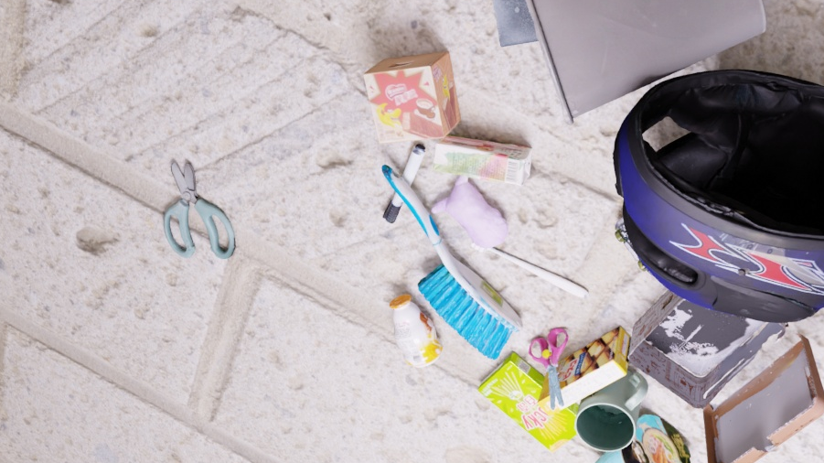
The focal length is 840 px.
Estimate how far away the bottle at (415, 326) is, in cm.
126.1
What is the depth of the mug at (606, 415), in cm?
117.9
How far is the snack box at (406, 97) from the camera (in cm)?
108.0
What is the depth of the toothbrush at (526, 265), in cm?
117.8
